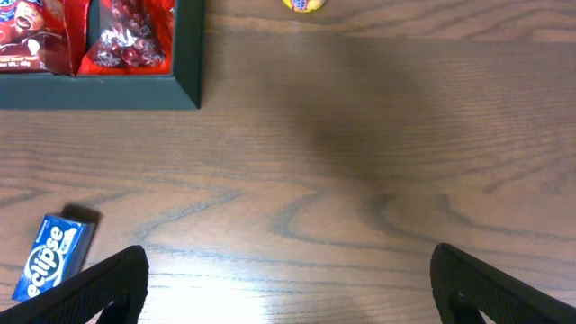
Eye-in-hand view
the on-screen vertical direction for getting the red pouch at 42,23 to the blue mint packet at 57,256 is down
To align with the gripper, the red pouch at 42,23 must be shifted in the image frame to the right.
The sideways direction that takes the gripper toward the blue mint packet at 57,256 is left.
